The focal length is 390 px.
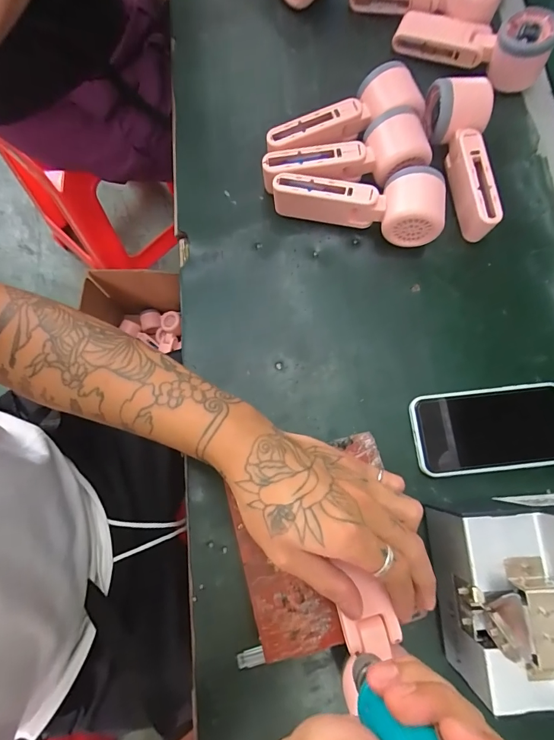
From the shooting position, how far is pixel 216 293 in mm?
396

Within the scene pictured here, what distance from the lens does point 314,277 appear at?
41.1cm

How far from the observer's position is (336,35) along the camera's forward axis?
0.541 metres

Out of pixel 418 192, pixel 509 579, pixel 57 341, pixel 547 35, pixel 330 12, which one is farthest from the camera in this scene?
pixel 330 12

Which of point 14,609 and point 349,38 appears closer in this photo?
point 14,609

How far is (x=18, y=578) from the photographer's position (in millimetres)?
303

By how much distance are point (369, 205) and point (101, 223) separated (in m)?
0.748

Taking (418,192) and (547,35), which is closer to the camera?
(418,192)

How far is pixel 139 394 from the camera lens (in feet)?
0.965

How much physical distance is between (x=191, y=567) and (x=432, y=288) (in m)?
0.359

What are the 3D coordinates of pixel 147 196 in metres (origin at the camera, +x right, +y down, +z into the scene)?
(-0.372, -0.498, 1.132)

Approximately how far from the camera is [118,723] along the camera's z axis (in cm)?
44.4

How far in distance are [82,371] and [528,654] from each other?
0.358 meters

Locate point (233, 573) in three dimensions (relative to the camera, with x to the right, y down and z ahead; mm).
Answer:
(-38, 178, 345)

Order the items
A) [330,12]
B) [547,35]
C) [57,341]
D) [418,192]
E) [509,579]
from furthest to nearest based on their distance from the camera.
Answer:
[330,12], [547,35], [418,192], [57,341], [509,579]

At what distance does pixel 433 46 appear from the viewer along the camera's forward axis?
449 millimetres

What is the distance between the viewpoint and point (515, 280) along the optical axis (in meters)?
0.411

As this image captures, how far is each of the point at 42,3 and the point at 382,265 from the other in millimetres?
577

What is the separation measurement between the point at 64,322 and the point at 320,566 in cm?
26.6

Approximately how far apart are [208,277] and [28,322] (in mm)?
164

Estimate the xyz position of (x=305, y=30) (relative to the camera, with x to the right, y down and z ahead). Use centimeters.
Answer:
(3.9, -47.0, 54.7)

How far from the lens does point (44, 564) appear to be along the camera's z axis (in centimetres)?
33.6

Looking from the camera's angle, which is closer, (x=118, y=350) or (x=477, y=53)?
(x=118, y=350)
